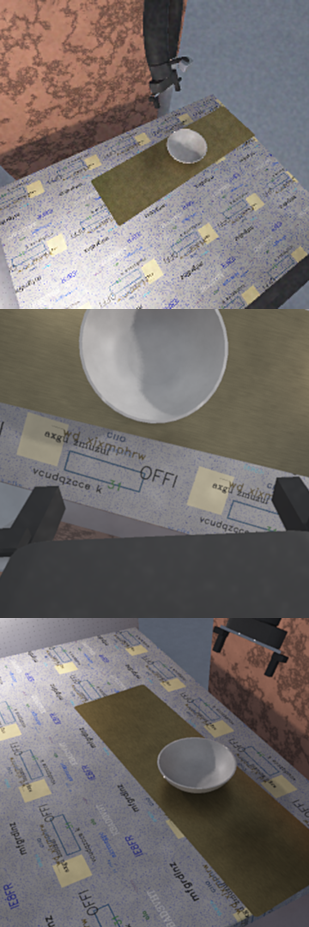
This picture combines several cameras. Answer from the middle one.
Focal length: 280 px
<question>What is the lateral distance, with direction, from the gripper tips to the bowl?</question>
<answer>Left by 1.2 cm.</answer>
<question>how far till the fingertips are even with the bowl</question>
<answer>23.7 cm.</answer>
